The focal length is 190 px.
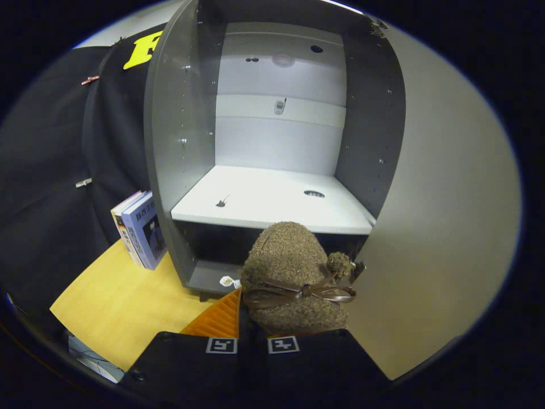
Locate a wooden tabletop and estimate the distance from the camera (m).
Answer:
(125, 307), 0.317 m

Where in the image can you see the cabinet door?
[432,226]

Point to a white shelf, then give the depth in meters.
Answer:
[272, 201], 0.323 meters

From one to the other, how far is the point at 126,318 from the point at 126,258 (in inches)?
10.99

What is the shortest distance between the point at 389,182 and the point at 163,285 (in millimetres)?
626

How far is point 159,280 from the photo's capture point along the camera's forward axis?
44.4 cm

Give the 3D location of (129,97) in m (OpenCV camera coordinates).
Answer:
(-0.628, -0.580, 0.514)

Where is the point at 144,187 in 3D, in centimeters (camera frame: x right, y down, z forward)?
(-58.5, -9.6, 70.9)

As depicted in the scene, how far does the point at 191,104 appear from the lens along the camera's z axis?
266 millimetres

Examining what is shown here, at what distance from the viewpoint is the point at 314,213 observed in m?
0.302

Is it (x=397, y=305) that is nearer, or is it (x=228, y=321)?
(x=228, y=321)

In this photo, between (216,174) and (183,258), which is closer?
(183,258)

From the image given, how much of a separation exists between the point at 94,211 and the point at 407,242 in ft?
4.085

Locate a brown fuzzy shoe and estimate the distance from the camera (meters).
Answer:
[292,267], 0.126 meters

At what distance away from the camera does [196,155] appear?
0.344 meters

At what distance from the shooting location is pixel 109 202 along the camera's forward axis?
71.6 centimetres

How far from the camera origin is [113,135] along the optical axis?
570 mm

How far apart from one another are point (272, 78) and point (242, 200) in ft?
1.231

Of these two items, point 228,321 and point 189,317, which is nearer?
point 228,321

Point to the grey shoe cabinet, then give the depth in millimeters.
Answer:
[181,141], 266 millimeters

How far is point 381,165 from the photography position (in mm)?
289

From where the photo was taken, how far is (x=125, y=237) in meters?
0.404
